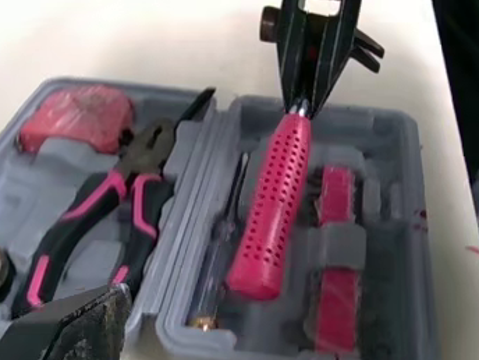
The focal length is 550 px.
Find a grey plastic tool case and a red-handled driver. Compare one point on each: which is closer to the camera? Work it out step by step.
Grey plastic tool case: pixel (10, 193), depth ≈ 29.7 cm
Red-handled driver: pixel (258, 265), depth ≈ 22.2 cm
Comparison: 22.2 < 29.7
Closer: red-handled driver
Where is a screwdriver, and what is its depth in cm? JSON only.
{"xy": [202, 318], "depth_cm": 23.4}
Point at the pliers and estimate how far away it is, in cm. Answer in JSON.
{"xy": [134, 175], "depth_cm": 29.8}
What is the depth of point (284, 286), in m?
0.255
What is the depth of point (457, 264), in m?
0.273
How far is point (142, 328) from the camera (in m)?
0.243
